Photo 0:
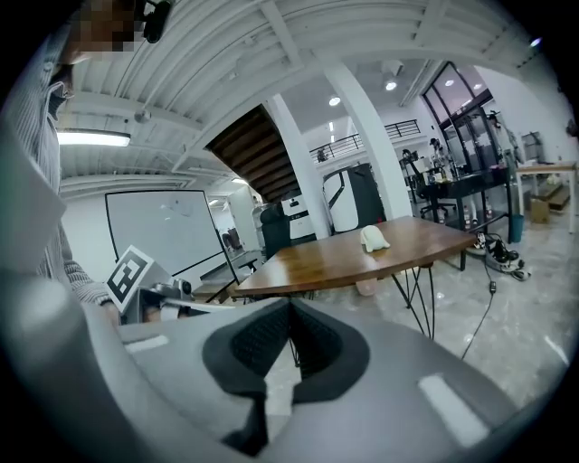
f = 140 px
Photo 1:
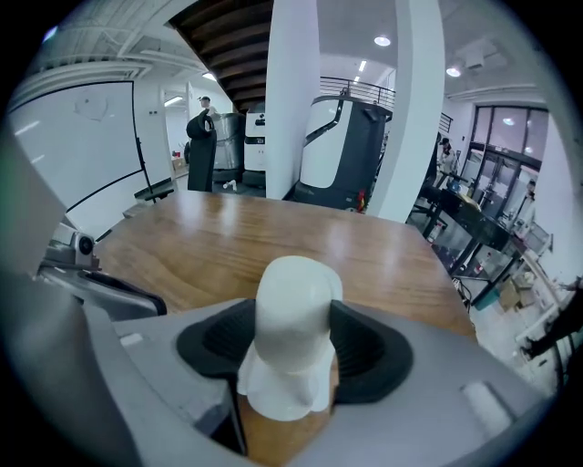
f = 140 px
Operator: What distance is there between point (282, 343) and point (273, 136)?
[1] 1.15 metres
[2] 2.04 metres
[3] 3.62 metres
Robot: [1]
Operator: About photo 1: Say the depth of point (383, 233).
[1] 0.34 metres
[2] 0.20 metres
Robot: [1]
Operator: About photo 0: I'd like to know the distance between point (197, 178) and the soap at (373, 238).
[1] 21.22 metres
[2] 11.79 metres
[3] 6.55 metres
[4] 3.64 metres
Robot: [4]
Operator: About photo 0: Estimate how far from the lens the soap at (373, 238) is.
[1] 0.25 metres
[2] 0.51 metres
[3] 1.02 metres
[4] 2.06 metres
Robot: [2]
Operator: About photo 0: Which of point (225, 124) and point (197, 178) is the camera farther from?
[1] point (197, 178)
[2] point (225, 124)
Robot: [1]
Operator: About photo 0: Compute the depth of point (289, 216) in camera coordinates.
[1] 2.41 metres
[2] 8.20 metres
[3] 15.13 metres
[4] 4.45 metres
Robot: [1]
